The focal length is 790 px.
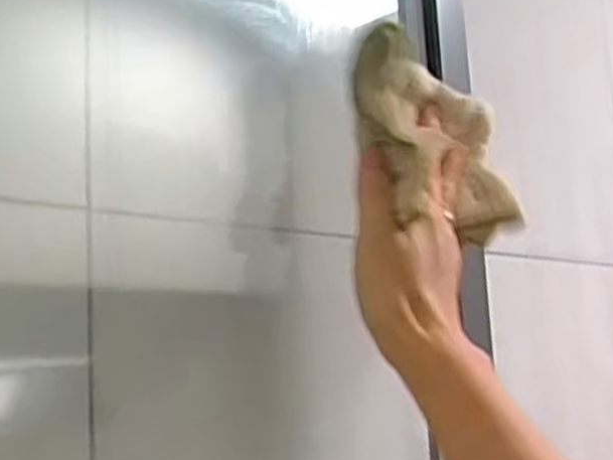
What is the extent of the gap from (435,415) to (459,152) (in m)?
0.190

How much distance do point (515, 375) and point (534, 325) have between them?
0.094 m

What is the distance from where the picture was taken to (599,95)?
1075mm

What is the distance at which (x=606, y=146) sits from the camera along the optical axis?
1.077m

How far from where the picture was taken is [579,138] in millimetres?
1151

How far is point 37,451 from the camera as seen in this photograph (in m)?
0.509

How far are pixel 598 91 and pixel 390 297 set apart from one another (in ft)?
2.700

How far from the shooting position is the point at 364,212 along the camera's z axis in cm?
40.4

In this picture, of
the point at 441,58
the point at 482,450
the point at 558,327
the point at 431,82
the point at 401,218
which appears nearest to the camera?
the point at 482,450

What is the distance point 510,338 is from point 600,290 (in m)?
0.184

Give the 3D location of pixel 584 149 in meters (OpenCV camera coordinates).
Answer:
(0.410, -0.119, 1.137)

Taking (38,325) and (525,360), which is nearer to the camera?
(38,325)

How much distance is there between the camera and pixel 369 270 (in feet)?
1.276

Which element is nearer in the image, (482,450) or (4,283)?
(482,450)

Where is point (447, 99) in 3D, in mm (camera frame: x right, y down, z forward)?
(87, -81, 481)

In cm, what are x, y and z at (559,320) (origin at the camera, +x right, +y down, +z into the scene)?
(35.0, 12.6, 106.8)

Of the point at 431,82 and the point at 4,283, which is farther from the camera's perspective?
the point at 4,283

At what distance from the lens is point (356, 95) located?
1.386ft

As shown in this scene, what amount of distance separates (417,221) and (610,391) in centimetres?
73.0

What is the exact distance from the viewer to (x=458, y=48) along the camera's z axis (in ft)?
1.796

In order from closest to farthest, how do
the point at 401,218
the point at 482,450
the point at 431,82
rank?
1. the point at 482,450
2. the point at 401,218
3. the point at 431,82

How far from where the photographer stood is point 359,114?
422mm
